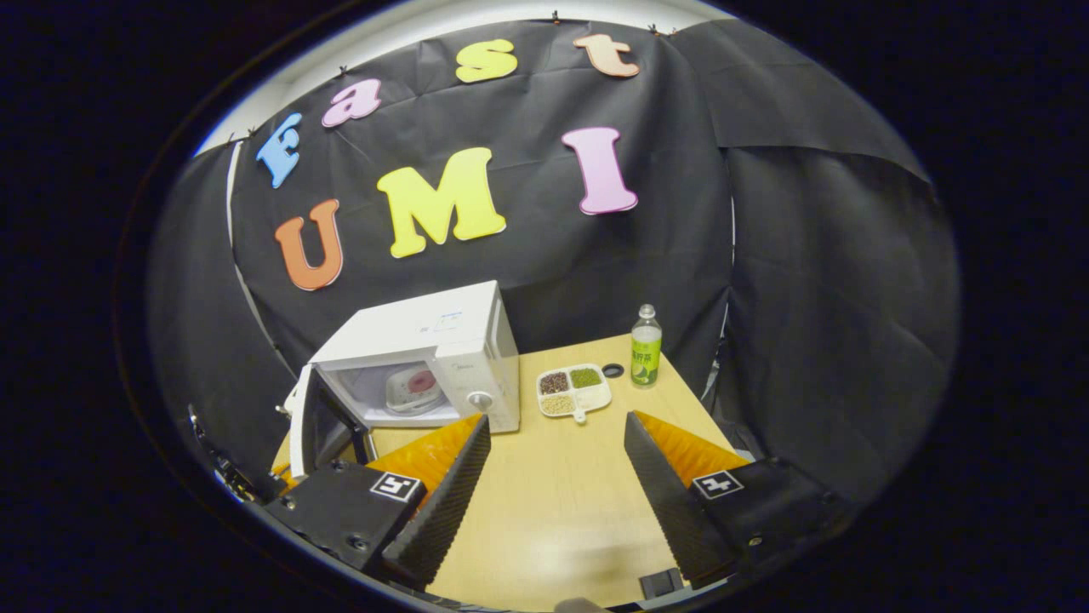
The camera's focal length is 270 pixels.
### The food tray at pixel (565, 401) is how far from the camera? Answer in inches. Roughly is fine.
22

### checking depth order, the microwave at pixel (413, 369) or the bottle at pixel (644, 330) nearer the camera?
bottle

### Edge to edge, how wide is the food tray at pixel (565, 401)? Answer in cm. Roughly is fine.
16

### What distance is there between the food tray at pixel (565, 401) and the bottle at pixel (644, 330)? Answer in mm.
238

